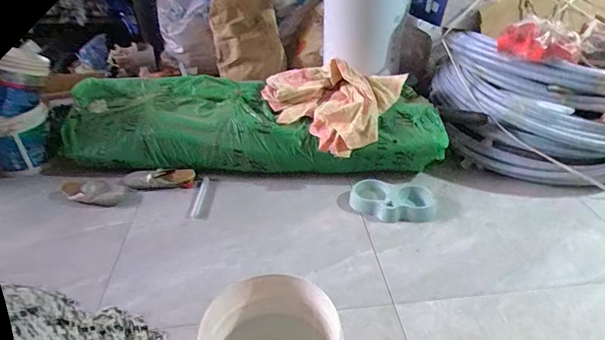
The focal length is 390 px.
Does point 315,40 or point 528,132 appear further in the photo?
point 315,40

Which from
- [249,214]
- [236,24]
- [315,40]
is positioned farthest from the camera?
[315,40]

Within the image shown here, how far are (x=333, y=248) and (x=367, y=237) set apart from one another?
122 millimetres

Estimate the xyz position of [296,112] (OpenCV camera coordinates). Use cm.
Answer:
(-2.6, -22.5, 155.9)

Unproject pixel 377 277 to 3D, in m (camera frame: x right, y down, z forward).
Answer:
(0.221, 0.315, 1.154)

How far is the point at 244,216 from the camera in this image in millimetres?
1369

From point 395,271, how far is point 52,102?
4.632ft

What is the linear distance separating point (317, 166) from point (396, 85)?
530mm

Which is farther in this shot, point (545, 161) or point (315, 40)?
point (315, 40)

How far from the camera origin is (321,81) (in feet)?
5.221

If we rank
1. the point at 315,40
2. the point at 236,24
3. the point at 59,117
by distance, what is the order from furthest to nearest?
the point at 315,40
the point at 236,24
the point at 59,117

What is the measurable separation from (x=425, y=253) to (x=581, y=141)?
2.574 ft

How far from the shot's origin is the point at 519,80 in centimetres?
153.5

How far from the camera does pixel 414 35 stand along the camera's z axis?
2086 mm

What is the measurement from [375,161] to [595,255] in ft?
2.485

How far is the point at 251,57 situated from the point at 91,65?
31.19 inches

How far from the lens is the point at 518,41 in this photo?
152.0cm

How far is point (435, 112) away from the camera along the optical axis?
153.8 centimetres

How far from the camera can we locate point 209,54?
6.665 ft

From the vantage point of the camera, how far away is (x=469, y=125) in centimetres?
156.6

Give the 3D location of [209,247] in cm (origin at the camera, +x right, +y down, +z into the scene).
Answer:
(-29.2, 24.5, 124.4)

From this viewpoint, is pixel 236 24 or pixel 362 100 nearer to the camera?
pixel 362 100

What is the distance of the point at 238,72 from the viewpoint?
2.184 meters
